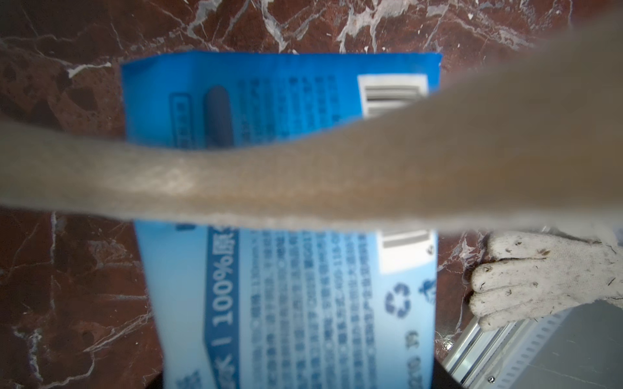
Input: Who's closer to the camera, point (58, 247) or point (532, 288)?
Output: Point (58, 247).
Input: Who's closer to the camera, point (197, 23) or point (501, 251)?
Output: Point (197, 23).
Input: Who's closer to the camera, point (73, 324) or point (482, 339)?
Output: Point (73, 324).
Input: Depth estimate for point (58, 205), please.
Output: Roughly 0.123 metres.
